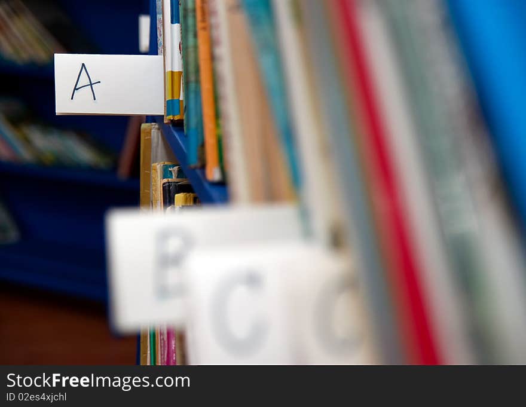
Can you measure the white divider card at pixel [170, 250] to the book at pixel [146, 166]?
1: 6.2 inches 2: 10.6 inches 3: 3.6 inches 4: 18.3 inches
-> 4
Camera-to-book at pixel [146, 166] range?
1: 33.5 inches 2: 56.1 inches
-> 1
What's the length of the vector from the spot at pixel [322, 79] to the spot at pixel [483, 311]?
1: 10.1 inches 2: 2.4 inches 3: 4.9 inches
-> 3
